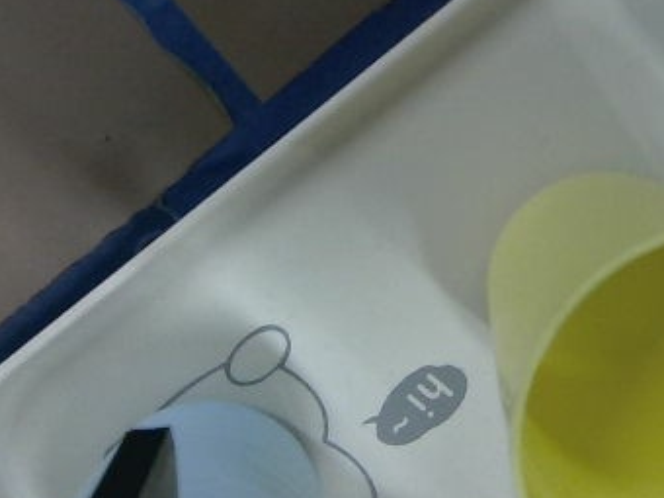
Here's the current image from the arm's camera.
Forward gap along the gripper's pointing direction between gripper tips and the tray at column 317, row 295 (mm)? To be level with the tray at column 317, row 295, the gripper must still advance 70mm.
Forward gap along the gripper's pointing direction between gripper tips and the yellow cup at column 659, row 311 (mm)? To be level with the yellow cup at column 659, row 311, the gripper must still advance 66mm.
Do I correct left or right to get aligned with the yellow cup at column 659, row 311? To line up with the yellow cup at column 659, row 311, the gripper must shift right.
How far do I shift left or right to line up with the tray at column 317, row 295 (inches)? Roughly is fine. The side offset from the fingertips to the tray at column 317, row 295 works out to 1in to the left.
